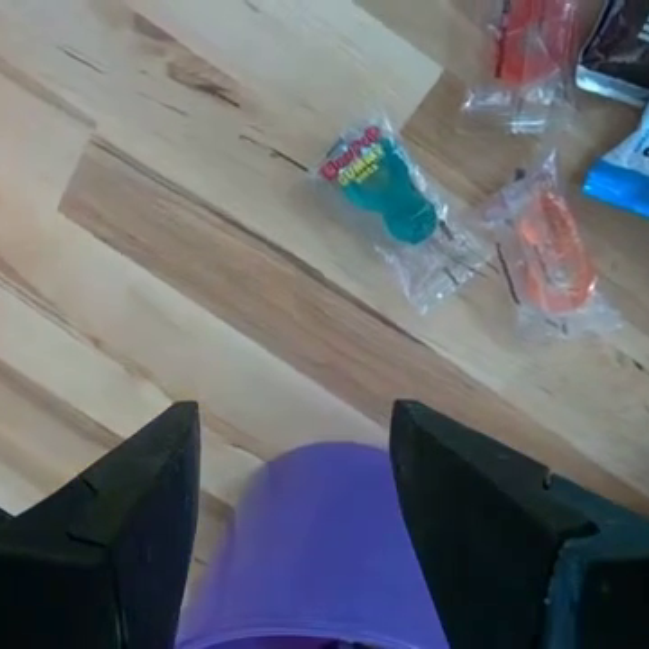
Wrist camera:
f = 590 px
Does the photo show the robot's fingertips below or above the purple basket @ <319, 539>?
above
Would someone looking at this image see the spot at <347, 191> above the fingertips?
yes
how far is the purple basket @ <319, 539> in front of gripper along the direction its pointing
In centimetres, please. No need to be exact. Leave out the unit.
8
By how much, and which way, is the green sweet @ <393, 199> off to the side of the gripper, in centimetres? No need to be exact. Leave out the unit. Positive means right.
4
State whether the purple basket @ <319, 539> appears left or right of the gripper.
right
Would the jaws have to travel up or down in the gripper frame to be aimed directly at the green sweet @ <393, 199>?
up
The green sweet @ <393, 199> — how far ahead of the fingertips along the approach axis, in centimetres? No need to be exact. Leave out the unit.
13
